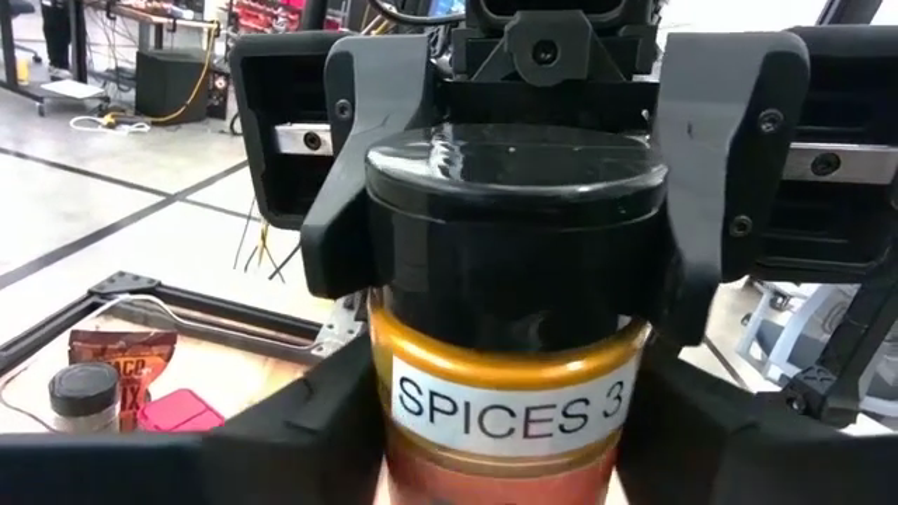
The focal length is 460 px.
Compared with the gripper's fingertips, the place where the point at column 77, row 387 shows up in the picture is lower.
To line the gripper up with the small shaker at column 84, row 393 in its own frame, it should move 301 mm to the left and 167 mm down.
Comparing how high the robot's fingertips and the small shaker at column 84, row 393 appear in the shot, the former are higher.
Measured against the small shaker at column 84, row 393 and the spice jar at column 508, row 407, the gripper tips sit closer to the spice jar.
